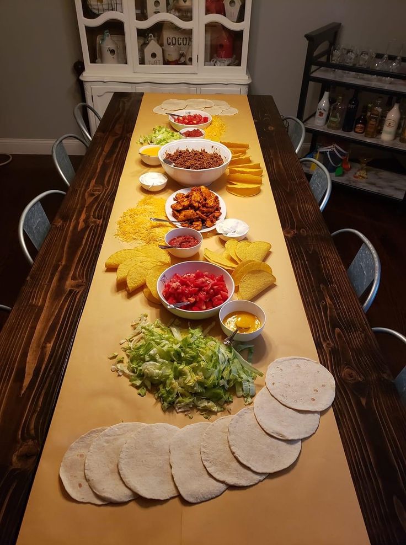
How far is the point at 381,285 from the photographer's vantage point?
2.61 metres

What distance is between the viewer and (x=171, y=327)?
1189 mm

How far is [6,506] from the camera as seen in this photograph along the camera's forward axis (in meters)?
0.85

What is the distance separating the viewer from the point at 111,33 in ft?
10.3

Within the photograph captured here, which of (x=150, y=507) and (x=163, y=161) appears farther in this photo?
(x=163, y=161)

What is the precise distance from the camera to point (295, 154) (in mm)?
2219

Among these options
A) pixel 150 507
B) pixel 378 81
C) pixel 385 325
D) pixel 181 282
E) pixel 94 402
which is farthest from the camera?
pixel 378 81

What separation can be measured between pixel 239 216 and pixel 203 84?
201 cm

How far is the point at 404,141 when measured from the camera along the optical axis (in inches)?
122

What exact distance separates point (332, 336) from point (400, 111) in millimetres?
2734

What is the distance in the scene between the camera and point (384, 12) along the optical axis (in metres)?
3.23

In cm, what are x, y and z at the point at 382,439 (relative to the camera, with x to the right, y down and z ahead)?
(42, 39, 97)

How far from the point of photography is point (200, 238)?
58.6 inches

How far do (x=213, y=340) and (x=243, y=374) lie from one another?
129 mm

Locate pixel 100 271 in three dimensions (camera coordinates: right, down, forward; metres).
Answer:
(-0.35, 0.00, 1.42)

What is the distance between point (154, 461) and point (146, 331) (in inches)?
14.4

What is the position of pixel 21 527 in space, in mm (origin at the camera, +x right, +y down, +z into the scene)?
(-358, 502, 817)

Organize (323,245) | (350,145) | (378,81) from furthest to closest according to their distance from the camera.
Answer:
(350,145) → (378,81) → (323,245)

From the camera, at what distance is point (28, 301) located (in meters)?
1.29

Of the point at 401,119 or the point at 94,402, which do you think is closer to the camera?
the point at 94,402

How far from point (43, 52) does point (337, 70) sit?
238cm

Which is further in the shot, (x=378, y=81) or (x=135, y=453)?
(x=378, y=81)

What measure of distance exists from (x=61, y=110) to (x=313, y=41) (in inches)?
86.3
